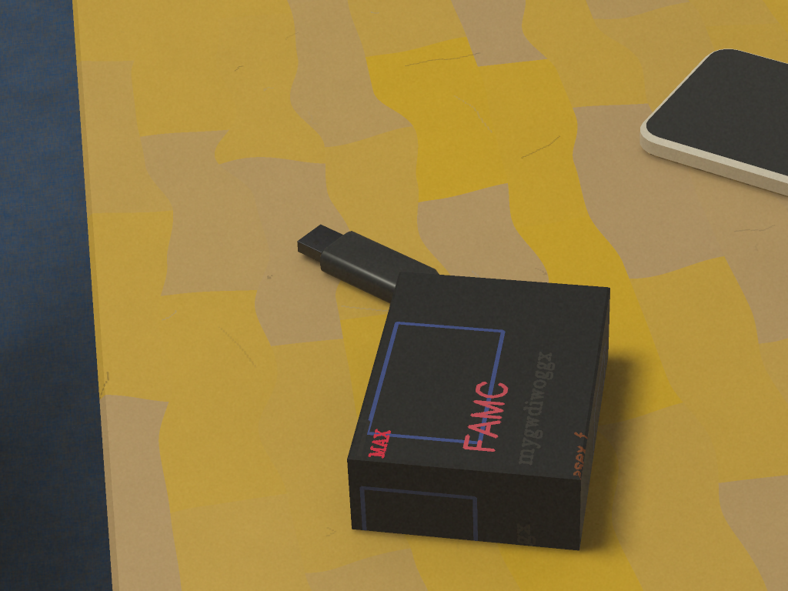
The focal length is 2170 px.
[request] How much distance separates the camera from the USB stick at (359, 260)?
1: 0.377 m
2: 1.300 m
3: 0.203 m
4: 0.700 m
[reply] 4
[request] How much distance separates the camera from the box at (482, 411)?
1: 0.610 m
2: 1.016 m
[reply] 1
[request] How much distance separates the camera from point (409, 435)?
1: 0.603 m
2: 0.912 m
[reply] 1
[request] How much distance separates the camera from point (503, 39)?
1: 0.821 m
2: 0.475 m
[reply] 1
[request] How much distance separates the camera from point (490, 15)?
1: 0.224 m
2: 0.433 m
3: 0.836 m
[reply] 3
